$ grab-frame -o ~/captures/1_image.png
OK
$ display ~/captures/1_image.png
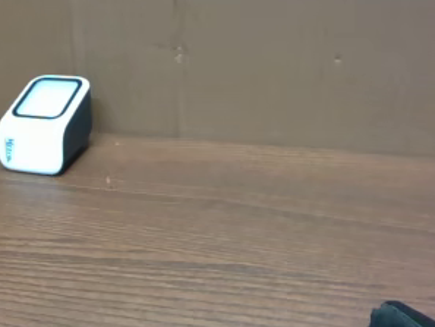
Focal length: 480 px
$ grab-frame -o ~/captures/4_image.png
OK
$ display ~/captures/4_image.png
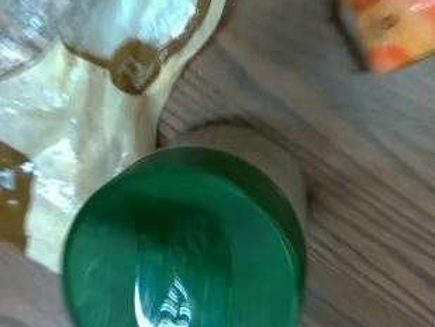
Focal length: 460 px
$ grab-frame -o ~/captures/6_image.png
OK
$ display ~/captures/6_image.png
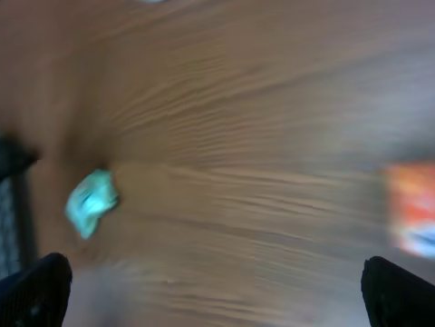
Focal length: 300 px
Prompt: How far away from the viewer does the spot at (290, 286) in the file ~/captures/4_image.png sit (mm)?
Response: Roughly 106mm from the viewpoint.

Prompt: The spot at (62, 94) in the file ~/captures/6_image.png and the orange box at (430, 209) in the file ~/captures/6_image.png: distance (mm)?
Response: Around 605mm, point to point.

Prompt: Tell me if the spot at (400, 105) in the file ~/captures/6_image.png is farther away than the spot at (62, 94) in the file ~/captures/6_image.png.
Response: nope

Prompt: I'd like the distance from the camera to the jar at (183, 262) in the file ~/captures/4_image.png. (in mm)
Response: Roughly 108mm from the viewpoint.

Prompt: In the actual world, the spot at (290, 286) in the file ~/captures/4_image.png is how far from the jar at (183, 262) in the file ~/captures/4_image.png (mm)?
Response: That's roughly 25mm.

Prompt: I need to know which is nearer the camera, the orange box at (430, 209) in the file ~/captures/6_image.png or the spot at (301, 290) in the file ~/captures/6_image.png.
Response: The orange box at (430, 209) in the file ~/captures/6_image.png is nearer.

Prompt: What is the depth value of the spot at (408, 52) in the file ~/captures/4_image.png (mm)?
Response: I'd estimate 154mm.

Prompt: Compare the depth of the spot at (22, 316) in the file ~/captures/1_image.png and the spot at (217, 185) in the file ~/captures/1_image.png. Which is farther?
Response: Probably the spot at (217, 185) in the file ~/captures/1_image.png.

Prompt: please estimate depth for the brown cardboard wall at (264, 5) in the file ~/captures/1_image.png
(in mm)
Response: The depth is 571mm.

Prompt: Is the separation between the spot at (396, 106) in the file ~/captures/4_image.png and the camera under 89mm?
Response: nope

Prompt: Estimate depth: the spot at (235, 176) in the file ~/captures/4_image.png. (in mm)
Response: The depth is 109mm.

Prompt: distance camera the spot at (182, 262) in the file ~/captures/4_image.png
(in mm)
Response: I'd say 108mm.

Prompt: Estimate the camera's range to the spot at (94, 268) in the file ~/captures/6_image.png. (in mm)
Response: The depth is 552mm.

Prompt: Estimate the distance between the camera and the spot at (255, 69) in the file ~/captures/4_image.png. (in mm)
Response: I'd say 188mm.

